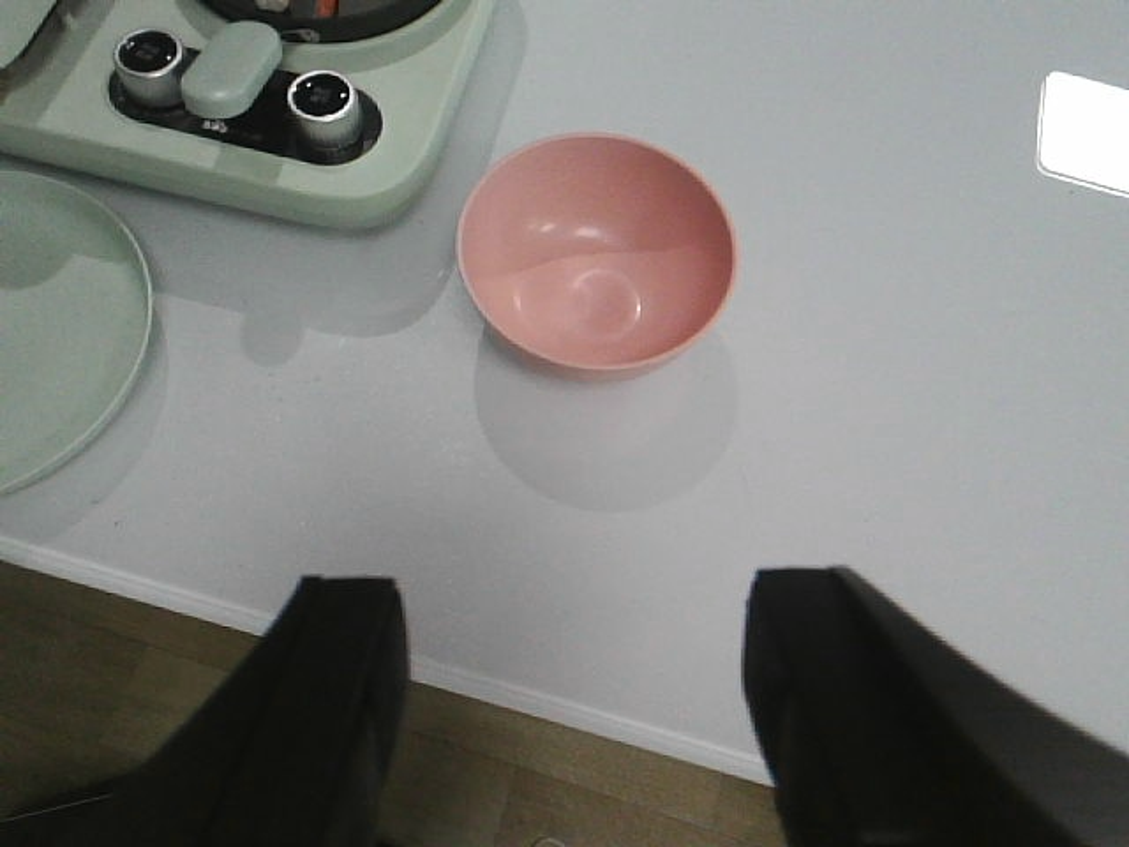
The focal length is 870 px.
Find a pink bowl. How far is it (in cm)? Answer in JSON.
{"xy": [597, 251], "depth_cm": 45.3}
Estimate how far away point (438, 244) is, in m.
0.477
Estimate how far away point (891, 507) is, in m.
0.429
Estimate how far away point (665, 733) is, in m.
0.379
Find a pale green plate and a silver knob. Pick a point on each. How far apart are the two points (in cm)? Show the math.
Pale green plate: at (76, 292), depth: about 43.9 cm
Silver knob: at (323, 101), depth: about 41.0 cm
Difference in the image plane: about 15.7 cm
Depth difference = 43.9 - 41.0 = 2.9 cm
Straight-line distance = sqrt(difference in the image plane^2 + depth difference^2) = sqrt(15.7^2 + 2.9^2) = 16.0 cm
